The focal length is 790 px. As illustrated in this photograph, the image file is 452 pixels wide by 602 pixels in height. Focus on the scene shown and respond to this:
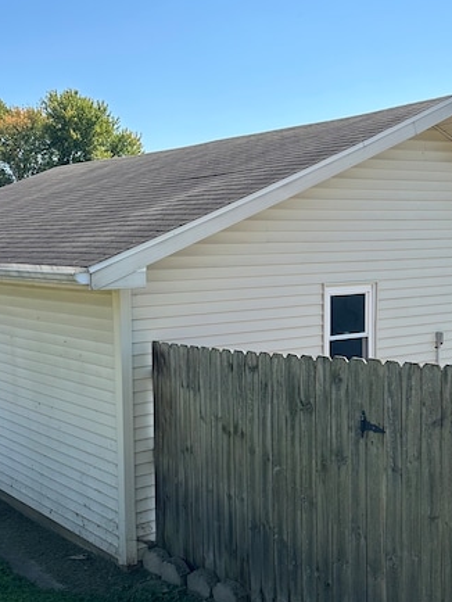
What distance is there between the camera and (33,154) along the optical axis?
49.1 m

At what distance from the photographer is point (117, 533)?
7.05m

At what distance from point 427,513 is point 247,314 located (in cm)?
367

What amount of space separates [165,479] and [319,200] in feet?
11.3

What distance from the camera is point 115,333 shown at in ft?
22.5

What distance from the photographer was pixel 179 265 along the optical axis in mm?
7245

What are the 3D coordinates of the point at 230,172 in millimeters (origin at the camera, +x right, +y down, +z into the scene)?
(58, -1428, 8862)

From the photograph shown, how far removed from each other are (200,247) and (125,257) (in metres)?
1.23

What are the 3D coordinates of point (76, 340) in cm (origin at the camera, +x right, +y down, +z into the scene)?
(-142, 38, 754)

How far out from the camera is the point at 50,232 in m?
8.80

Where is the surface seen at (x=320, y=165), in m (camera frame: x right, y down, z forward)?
(0.92, -1.31, 7.67)

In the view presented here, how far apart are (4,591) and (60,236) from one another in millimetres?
3557

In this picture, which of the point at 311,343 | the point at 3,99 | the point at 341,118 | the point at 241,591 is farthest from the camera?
the point at 3,99

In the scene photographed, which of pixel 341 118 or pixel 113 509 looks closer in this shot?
pixel 113 509

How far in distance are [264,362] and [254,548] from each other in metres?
1.44

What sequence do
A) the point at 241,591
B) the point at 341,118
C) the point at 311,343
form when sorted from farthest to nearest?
1. the point at 341,118
2. the point at 311,343
3. the point at 241,591

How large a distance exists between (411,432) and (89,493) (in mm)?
3923

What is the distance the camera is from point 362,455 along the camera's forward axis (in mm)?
4941

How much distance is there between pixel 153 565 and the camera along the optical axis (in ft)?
22.2

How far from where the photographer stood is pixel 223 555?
20.3ft

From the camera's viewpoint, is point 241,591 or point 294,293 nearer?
point 241,591

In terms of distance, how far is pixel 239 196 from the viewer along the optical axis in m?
7.23

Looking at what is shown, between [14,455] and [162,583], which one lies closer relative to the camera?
[162,583]
